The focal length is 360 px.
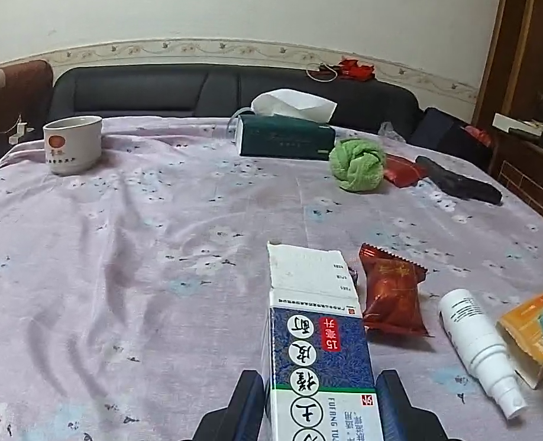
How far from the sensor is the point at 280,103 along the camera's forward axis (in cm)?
56.5

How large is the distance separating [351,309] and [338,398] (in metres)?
0.035

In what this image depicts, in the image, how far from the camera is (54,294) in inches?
8.43

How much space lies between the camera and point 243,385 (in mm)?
102

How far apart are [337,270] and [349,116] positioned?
1507 mm

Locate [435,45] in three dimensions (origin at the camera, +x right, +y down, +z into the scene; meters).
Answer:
(0.791, -0.946, 1.590)

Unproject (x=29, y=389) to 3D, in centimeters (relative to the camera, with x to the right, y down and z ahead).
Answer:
(-13.0, 7.8, 14.4)

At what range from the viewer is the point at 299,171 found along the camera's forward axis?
50.1 cm

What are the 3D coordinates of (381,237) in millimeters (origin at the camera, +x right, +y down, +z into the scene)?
(106, 15, 343)

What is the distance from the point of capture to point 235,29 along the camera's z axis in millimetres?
1631

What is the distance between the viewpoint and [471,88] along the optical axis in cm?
165.5

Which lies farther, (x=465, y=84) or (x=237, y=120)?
(x=465, y=84)

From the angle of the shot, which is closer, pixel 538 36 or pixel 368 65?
pixel 538 36

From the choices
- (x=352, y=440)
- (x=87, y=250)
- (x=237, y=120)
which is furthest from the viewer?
(x=237, y=120)

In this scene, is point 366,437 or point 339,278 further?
point 339,278

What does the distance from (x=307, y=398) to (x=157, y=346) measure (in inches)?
4.72

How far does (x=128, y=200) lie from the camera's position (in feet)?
1.162

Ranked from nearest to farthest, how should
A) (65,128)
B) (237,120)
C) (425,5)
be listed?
(65,128), (237,120), (425,5)

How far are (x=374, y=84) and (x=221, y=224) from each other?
1.504m

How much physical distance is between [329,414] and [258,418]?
22 mm

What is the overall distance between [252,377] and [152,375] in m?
0.089

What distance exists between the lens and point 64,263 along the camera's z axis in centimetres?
24.9

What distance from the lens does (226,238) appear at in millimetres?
308
